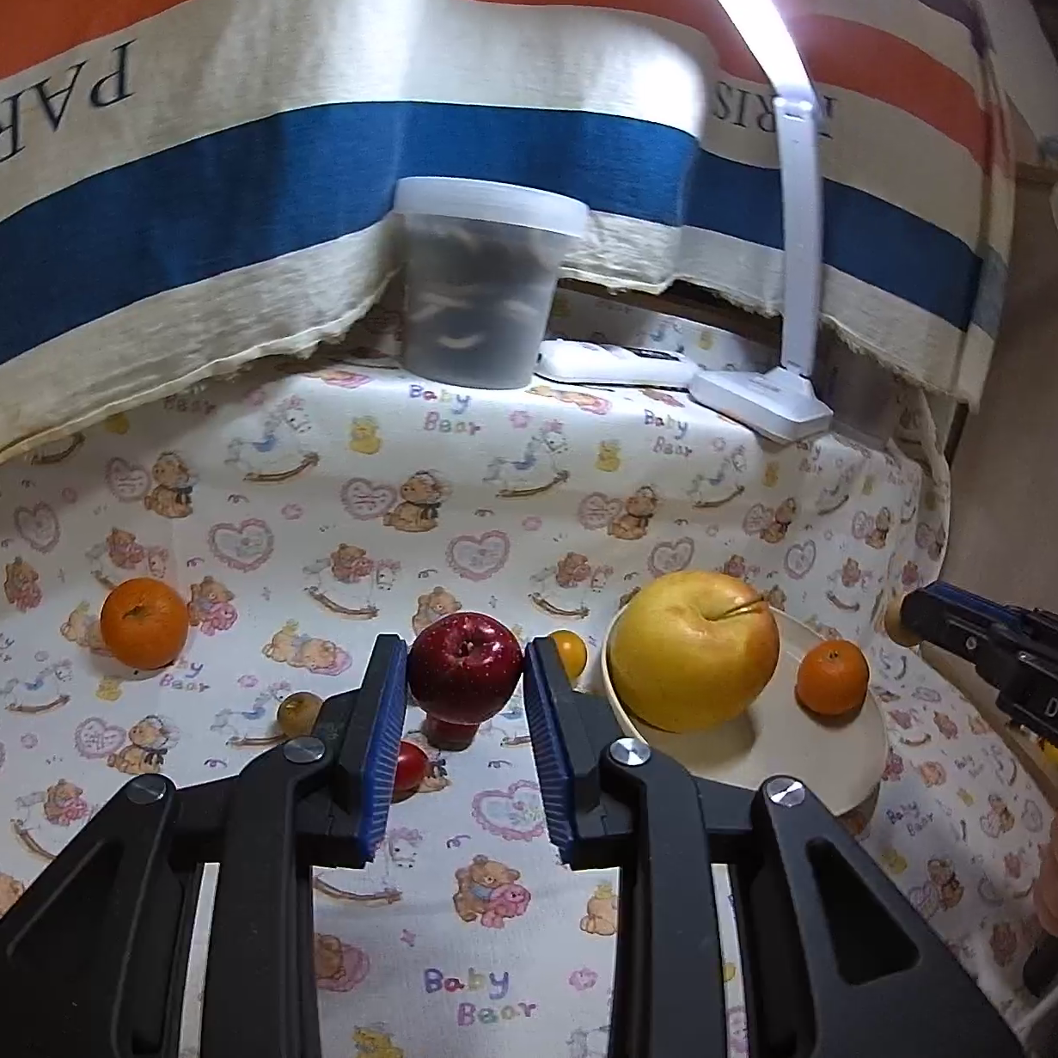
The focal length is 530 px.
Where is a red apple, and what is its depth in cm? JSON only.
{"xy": [465, 665], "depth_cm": 11.1}
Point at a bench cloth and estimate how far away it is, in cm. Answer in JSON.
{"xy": [308, 500], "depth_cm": 25.9}
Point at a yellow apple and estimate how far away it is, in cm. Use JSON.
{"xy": [693, 661], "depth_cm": 21.2}
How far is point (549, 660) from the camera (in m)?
0.106
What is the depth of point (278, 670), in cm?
25.8
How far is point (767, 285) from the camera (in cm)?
31.0
